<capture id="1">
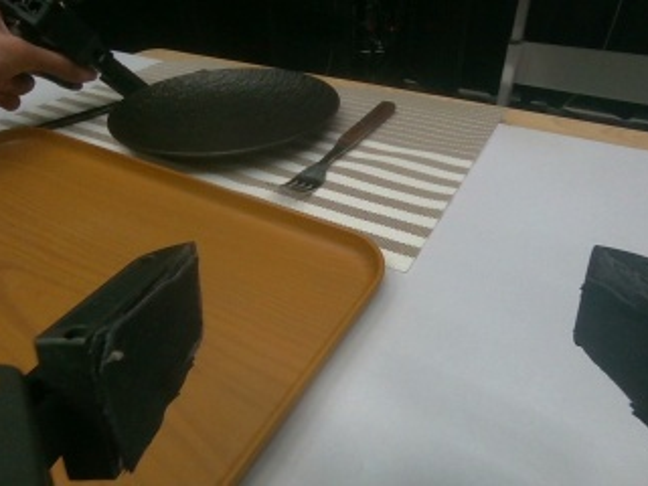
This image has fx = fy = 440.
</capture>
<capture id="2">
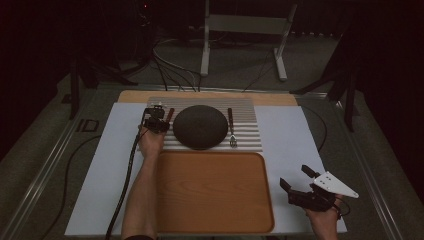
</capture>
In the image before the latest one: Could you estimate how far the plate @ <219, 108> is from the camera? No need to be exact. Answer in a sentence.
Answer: I'd say 444 mm.
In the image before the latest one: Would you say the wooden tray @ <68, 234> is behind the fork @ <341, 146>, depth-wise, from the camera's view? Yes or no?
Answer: no
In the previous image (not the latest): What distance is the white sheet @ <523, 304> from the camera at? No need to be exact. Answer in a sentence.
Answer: It's about 234 mm away.
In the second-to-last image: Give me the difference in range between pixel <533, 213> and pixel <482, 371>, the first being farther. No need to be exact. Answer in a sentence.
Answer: My estimate is 96 mm.
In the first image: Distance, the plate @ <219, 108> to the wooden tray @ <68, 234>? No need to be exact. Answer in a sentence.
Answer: It comes to 207 mm.
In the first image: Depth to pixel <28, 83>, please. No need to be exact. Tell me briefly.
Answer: 405 mm or so.
